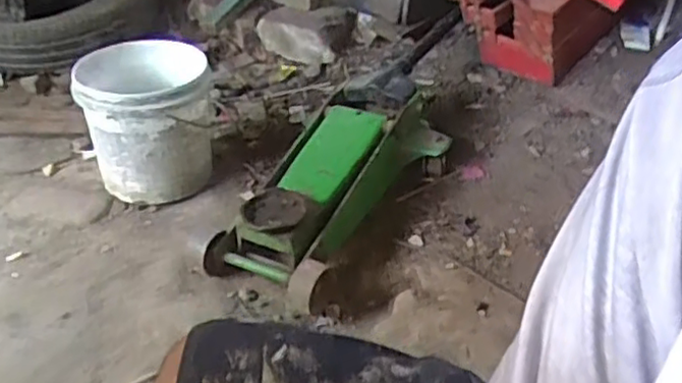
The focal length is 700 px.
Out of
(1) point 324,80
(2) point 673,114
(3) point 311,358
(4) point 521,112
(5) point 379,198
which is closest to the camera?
(2) point 673,114

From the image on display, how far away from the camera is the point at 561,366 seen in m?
0.312

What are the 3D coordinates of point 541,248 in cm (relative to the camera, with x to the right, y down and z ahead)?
(35.7, 10.1, 125.0)

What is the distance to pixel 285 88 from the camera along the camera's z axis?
169.0cm

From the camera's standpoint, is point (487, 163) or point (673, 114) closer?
point (673, 114)

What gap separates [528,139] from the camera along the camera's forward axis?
4.677 ft

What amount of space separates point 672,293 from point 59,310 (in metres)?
1.154

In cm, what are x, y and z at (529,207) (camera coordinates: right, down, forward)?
(35.1, 2.9, 130.0)

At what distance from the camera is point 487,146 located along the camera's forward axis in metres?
1.409

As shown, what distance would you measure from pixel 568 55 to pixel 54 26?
1.213 m

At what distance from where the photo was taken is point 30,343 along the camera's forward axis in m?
1.168

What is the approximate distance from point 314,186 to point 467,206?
0.943 feet

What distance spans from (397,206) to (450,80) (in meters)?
0.417

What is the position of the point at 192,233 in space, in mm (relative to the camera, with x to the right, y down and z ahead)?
(-279, 79, 1317)

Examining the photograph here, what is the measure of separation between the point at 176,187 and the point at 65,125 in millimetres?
400

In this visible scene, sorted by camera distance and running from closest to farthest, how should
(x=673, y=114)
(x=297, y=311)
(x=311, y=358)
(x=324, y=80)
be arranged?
(x=673, y=114), (x=311, y=358), (x=297, y=311), (x=324, y=80)

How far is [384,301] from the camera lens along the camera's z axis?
115.9 centimetres

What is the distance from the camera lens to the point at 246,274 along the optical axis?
1.184 meters

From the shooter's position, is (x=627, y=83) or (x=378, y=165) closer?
(x=378, y=165)

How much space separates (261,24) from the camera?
1.788 meters

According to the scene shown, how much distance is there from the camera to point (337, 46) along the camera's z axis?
1.719m

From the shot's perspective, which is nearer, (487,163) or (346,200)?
(346,200)

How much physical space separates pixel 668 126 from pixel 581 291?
82 millimetres
